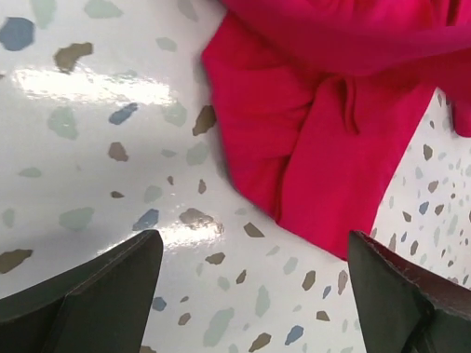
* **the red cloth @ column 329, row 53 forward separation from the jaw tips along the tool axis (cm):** 12
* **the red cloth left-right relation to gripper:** right
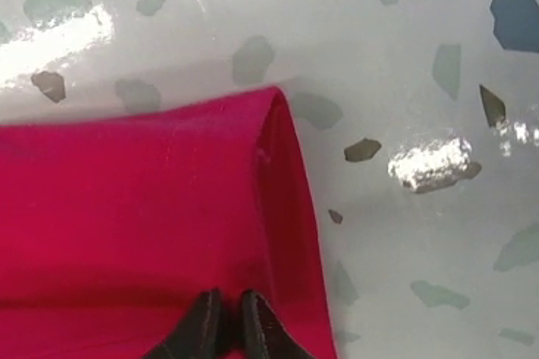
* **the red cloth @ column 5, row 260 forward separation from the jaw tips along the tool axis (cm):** 3
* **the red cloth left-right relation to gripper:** left
